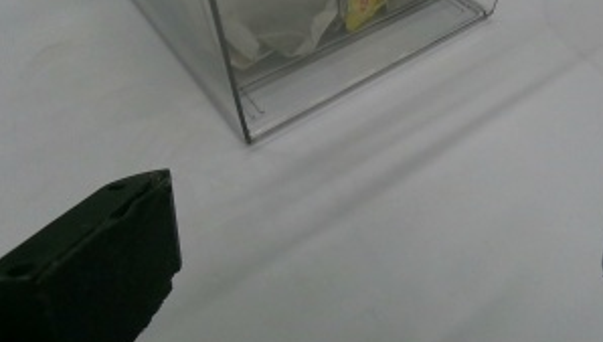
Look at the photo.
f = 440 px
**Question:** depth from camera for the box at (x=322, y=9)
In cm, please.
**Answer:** It's roughly 20.3cm from the lens.

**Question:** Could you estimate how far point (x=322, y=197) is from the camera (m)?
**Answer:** I'd estimate 0.178m.

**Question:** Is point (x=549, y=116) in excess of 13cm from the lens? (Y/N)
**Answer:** Y

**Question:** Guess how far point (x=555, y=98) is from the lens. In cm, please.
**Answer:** It's about 20.0cm away.

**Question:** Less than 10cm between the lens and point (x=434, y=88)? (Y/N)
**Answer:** N

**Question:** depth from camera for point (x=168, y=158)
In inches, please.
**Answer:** It's roughly 7.6in from the lens.

